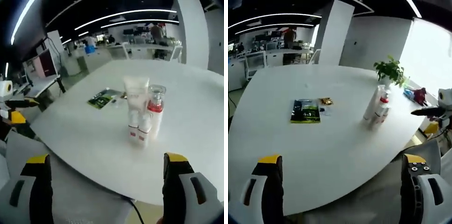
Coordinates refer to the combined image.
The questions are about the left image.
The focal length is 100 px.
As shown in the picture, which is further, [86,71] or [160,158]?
[86,71]

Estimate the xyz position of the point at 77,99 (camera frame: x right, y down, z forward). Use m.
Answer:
(-0.208, -0.075, 0.565)

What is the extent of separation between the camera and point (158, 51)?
9.374 feet

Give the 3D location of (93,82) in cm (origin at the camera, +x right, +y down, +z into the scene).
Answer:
(-13.2, -21.7, 70.4)

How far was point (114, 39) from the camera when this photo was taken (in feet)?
13.844

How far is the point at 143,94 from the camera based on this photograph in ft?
0.718

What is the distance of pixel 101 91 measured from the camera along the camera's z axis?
0.567 meters

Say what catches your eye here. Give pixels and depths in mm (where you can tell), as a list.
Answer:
- clear bottle (155, 109)
- tall white tube (136, 92): 222 mm

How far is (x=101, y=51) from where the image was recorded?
2444 millimetres

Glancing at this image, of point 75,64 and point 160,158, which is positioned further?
point 75,64

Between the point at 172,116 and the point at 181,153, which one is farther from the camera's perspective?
the point at 172,116

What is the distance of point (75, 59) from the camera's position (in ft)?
10.304

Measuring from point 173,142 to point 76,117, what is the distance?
16.02 inches

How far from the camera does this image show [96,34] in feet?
13.308

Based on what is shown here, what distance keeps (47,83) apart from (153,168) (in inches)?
30.56

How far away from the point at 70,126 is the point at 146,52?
2354 mm

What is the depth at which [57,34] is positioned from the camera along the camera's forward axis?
3.046 m

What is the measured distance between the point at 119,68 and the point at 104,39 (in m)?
4.912
